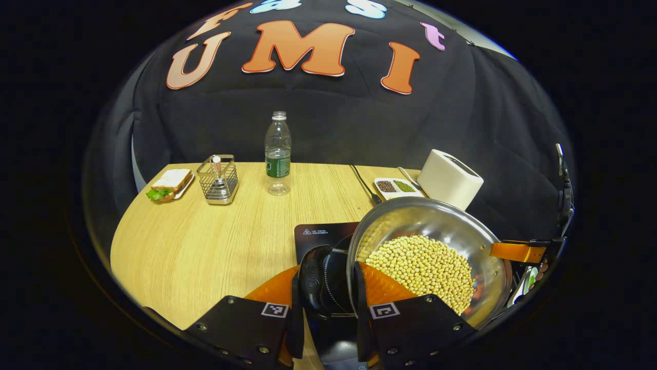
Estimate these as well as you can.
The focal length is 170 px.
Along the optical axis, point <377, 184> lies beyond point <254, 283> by 28.3 centimetres.
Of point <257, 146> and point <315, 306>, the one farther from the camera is point <257, 146>.
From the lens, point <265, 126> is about 56.1 centimetres away.
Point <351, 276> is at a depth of 11.7 centimetres.
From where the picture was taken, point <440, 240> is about 23.6 centimetres away.
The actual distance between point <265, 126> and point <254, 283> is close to 58.2 centimetres.
